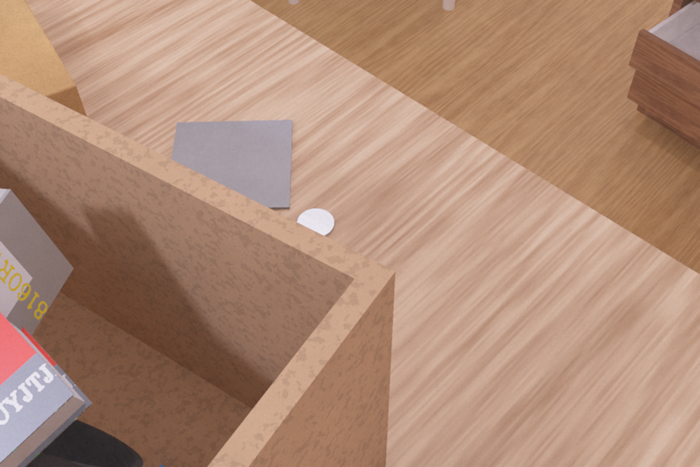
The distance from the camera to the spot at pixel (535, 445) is 17.1 inches.
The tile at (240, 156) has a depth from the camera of 22.2 inches.
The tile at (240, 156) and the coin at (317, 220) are 3.1 inches apart.
